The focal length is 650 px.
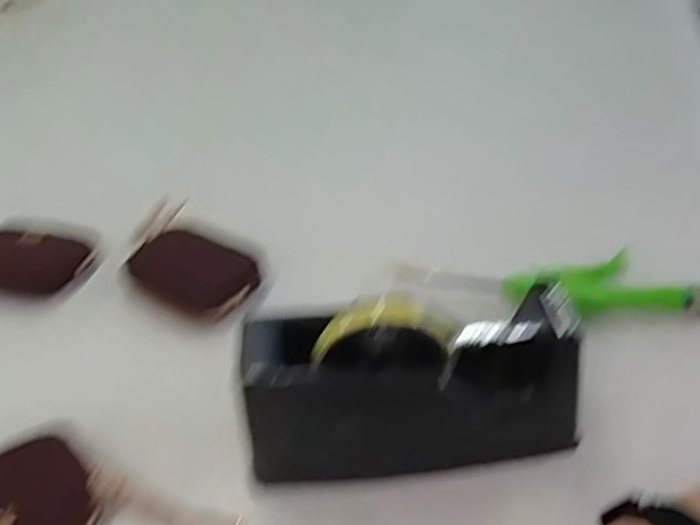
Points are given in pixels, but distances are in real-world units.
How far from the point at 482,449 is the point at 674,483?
14.8cm

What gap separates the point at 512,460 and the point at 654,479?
0.387 ft

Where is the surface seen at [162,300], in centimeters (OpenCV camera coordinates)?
(-15.1, 3.1, 52.5)

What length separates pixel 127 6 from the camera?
56.77 inches

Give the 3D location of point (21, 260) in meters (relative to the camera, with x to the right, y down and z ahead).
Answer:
(-0.283, -0.001, 0.565)

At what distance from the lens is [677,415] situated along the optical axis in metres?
0.437

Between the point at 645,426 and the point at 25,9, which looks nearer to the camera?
the point at 645,426

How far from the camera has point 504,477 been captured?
395 millimetres

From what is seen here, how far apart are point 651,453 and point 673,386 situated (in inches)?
1.92

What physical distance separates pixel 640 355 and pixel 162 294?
0.362 metres

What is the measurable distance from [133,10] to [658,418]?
1394 mm

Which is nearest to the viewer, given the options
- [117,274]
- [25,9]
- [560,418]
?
[560,418]

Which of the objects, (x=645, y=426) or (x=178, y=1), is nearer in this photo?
(x=645, y=426)

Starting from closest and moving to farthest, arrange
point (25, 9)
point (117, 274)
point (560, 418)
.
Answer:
point (560, 418)
point (117, 274)
point (25, 9)

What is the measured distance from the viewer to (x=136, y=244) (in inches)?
22.16

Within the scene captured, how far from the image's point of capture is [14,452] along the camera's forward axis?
0.413m

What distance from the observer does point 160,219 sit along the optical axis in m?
0.583

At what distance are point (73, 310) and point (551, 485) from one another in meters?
0.387

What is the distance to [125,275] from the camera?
0.544m

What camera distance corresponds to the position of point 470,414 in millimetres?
389

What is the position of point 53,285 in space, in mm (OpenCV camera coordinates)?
(-249, 20, 549)

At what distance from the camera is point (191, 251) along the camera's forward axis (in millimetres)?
551
